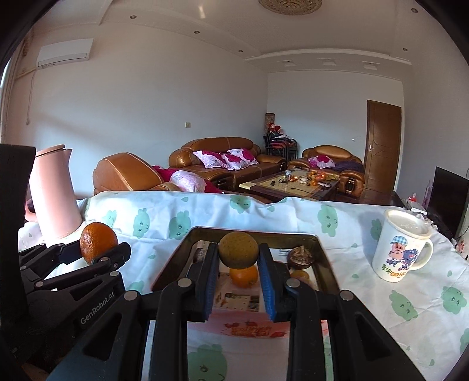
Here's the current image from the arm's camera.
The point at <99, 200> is 46 mm above the work surface.
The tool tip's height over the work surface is 105 mm.
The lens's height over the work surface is 190 mm.
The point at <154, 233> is 0 mm above the work surface.
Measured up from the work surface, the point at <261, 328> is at 23 mm.
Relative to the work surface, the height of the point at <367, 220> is 43 mm.
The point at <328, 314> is 123 mm above the work surface.
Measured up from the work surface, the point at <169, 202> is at 48 mm.
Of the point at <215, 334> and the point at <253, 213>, the point at <215, 334> is lower.
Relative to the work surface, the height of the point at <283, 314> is 124 mm.
